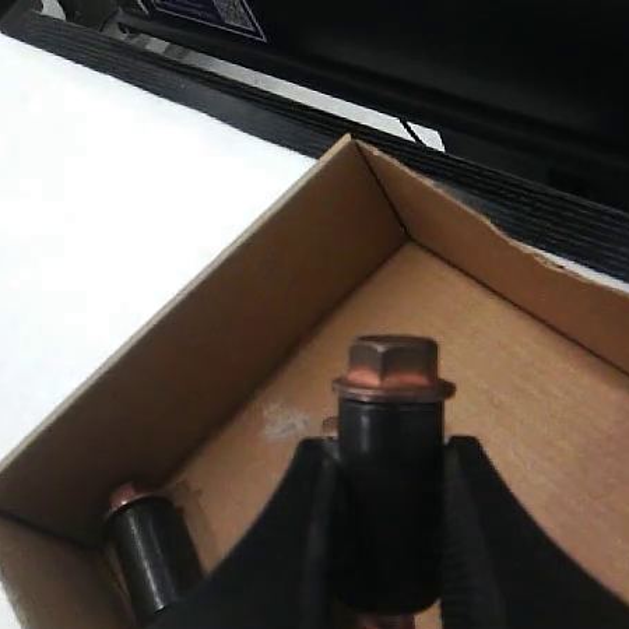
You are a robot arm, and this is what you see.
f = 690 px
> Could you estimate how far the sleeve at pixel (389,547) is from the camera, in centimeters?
11
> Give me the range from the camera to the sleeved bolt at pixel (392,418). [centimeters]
11
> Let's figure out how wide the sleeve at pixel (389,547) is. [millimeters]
16
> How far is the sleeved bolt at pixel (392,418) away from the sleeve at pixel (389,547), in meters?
0.02
